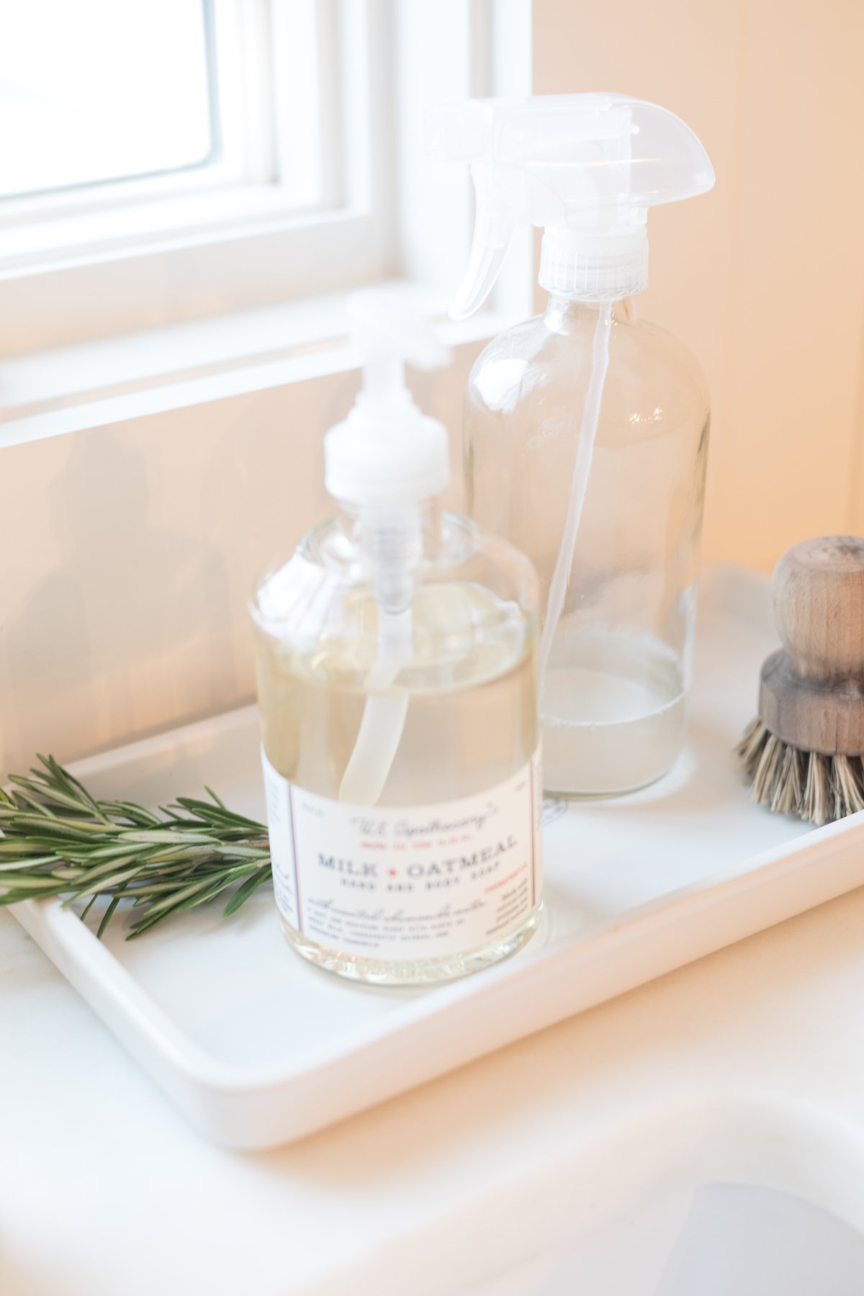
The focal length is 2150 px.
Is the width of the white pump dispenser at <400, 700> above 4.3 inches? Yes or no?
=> No
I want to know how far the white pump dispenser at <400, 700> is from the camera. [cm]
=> About 58.8 centimetres
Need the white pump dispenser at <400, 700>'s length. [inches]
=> About 7.5 inches
